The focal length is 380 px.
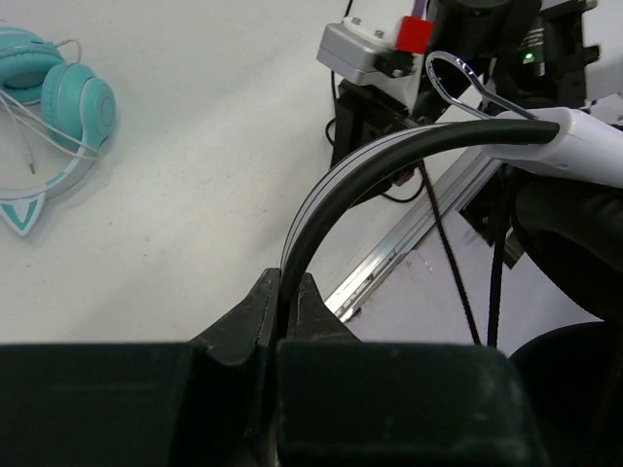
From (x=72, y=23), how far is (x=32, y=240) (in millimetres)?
285

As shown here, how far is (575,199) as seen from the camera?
0.440ft

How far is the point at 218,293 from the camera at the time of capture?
45.6cm

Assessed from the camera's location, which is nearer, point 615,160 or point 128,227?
point 615,160

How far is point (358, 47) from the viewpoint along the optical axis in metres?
0.238

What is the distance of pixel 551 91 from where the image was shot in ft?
1.002

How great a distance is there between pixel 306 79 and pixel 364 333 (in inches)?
14.10

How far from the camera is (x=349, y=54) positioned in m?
0.244

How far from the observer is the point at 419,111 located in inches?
12.08

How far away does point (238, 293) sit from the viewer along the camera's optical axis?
460mm

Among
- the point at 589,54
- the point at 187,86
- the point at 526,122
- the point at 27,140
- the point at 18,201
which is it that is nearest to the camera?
the point at 526,122

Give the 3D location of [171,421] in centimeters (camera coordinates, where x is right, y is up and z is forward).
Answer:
(-1.3, -1.8, 3.7)

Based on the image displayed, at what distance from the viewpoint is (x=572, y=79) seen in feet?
0.964

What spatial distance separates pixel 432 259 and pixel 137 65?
0.467 meters

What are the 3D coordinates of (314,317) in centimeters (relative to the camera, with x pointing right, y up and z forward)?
(0.3, -2.0, 9.6)

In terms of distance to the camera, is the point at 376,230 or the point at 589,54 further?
the point at 376,230

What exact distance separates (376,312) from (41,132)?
43.6 cm
